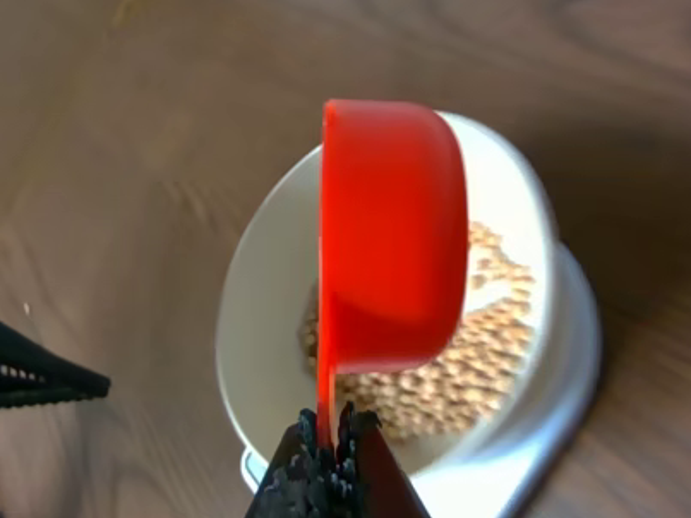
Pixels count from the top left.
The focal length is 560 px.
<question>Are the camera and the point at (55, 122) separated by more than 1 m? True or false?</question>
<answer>false</answer>
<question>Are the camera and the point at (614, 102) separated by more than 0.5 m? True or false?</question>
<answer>false</answer>
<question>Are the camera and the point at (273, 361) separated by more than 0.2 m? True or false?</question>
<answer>true</answer>
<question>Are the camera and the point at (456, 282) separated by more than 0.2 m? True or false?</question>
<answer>false</answer>
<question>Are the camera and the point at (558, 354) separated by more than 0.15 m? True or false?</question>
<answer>true</answer>
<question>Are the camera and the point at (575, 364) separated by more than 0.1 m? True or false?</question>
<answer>true</answer>
